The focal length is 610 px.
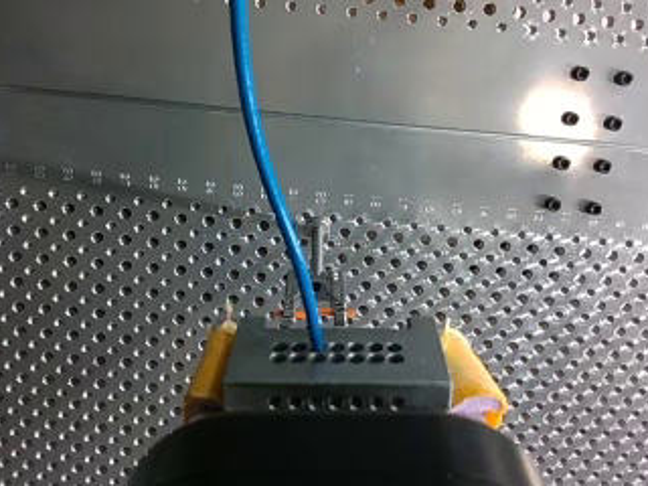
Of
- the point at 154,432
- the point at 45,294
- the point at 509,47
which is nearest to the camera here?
the point at 509,47

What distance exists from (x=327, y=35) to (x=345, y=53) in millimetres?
17

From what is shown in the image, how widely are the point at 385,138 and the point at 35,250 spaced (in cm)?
26.7

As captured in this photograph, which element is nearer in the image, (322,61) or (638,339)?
(322,61)

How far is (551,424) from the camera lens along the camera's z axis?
0.494 m

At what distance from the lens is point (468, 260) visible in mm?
455

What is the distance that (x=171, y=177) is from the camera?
436 mm

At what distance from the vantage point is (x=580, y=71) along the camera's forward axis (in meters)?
0.413

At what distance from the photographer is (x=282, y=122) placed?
42.6cm

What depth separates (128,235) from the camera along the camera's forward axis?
0.449 m

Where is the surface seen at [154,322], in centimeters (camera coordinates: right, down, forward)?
(-12.9, 6.1, 46.7)

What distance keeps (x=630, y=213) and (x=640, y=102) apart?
79 mm

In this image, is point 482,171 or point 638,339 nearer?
point 482,171

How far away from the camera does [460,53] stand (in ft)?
1.358

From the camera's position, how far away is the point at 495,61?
1.363 feet

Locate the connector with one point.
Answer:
(337, 365)

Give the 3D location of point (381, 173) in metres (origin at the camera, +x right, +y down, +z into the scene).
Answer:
(0.041, -0.050, 0.436)

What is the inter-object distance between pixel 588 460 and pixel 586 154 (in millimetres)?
256
